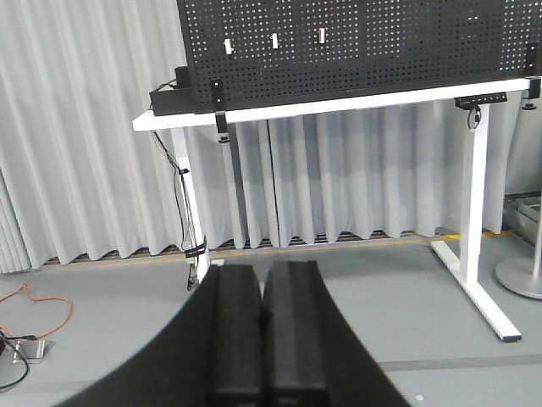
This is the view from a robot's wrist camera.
### How far does the camera sit from the white table seen at x=339, y=106 (feet)? Leave out the unit.
3.8

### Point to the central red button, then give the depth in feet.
No central red button in this image.

